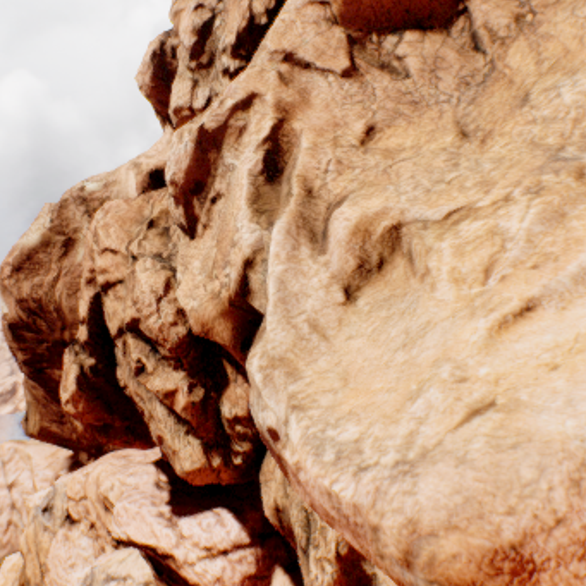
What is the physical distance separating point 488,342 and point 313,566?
639 cm

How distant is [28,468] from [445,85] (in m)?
37.5

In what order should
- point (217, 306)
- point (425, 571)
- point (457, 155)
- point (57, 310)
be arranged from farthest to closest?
1. point (57, 310)
2. point (217, 306)
3. point (457, 155)
4. point (425, 571)

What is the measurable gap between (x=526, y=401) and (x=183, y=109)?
47.5ft

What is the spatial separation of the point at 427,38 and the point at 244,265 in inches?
309

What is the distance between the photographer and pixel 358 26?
13.4m

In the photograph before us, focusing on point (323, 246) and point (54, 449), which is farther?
point (54, 449)

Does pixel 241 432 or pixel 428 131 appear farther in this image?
pixel 241 432

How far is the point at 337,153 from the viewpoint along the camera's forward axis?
1111cm

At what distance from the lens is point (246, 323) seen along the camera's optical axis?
1140 cm

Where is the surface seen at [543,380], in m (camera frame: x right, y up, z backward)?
(2.73, -0.93, -6.76)

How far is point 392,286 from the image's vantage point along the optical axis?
9.06 meters

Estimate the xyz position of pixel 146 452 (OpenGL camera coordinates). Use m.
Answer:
(-7.05, -7.47, -26.11)

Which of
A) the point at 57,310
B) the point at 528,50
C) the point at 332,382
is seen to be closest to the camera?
the point at 332,382

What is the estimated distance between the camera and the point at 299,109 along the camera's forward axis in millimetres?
11925

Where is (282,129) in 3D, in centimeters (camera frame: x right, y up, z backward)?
(-26, 349, -1146)

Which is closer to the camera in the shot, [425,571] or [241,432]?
[425,571]

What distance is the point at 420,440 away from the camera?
6.59 metres

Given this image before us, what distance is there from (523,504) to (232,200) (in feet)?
25.4

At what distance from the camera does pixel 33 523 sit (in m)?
31.4

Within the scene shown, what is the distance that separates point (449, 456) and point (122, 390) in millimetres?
13056

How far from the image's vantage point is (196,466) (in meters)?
13.9

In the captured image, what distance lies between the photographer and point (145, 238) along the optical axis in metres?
14.9
